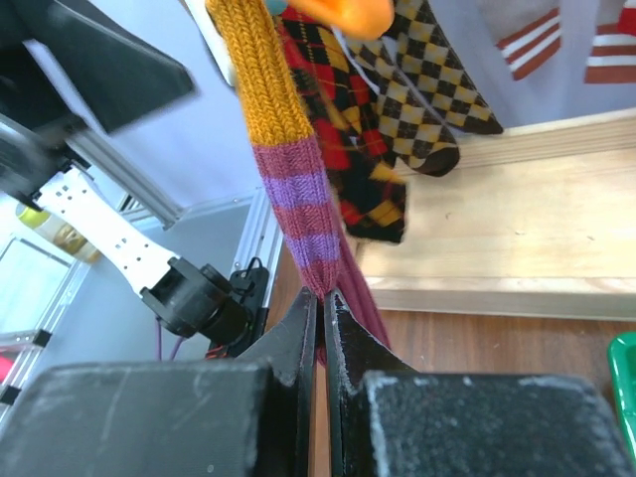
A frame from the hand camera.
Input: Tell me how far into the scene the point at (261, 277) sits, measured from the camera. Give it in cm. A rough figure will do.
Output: Around 60 centimeters.
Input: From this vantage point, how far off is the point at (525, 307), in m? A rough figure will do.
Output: Estimated at 0.39 meters.
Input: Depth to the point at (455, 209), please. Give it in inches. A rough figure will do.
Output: Approximately 20 inches.
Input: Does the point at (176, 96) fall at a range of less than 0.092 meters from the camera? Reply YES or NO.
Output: NO
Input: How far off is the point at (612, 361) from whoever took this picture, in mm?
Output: 298 millimeters or so.
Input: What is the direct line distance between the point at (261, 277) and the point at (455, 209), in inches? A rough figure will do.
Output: Around 12 inches, point to point.
